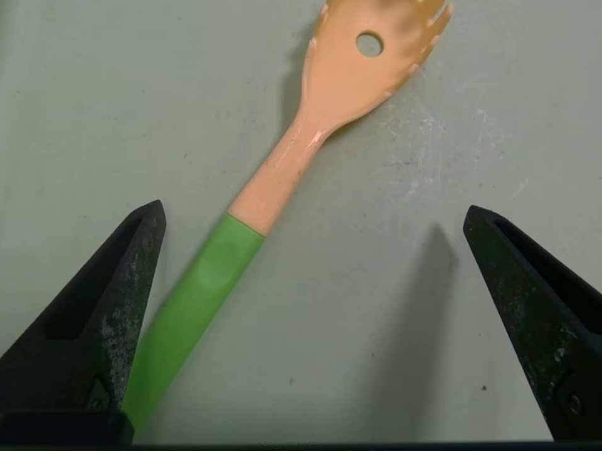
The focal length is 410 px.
(1) Work out how far the point at (70, 333) is from the camera's viewpoint. Round it.
Solution: ~3 inches.
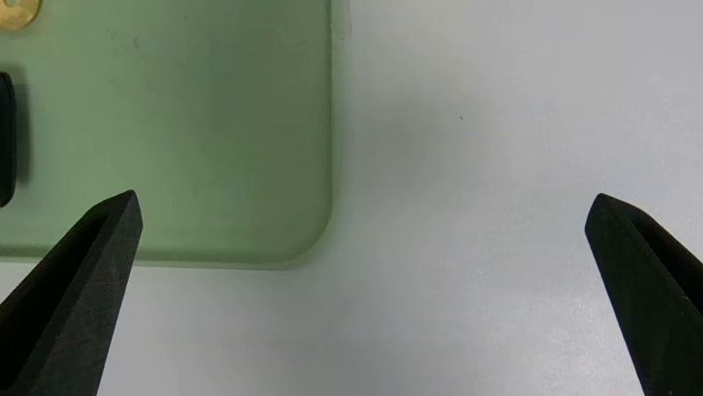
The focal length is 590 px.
(2) Work out how far the point at (162, 133) is from the camera's viewpoint. Round it.
Solution: ~12 inches.
